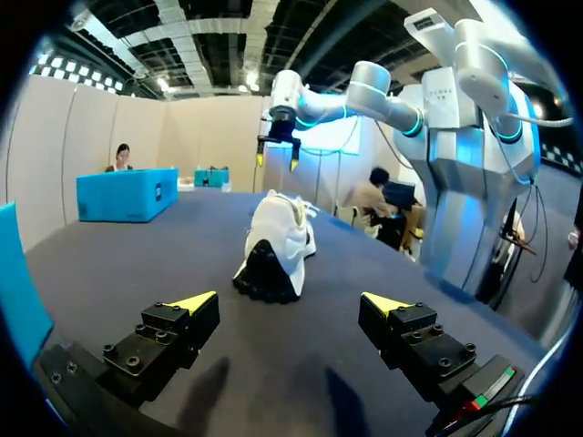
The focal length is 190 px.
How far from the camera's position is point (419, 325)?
0.060m

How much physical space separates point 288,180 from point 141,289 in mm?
2235

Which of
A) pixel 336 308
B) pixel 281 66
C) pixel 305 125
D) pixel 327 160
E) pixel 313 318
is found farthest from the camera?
pixel 281 66

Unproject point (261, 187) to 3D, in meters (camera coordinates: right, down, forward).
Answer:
(-0.360, -0.464, 2.426)

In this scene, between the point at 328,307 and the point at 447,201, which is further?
the point at 447,201

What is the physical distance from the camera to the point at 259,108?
2.151 meters

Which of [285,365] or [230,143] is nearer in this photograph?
[285,365]

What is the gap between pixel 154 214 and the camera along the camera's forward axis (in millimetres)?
475

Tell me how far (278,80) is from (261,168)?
1876 millimetres

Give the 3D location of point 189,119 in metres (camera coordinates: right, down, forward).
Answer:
(-1.352, -1.388, 2.052)

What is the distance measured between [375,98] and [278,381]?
2.139 ft

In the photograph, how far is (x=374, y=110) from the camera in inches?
18.51

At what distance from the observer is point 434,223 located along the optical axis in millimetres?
612

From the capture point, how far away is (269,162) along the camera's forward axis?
2.301 metres

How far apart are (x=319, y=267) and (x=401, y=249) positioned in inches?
103.01

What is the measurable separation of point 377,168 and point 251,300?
2310 mm

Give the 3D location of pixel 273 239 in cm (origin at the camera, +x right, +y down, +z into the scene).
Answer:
(-1.8, 1.8, 20.8)

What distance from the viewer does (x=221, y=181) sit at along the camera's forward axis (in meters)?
1.730

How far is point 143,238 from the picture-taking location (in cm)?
33.0

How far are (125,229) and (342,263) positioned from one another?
51.7 centimetres

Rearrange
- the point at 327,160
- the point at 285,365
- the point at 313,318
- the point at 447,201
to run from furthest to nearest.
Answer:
the point at 327,160
the point at 447,201
the point at 313,318
the point at 285,365

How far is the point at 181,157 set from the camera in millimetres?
2169

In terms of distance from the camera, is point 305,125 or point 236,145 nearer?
point 305,125
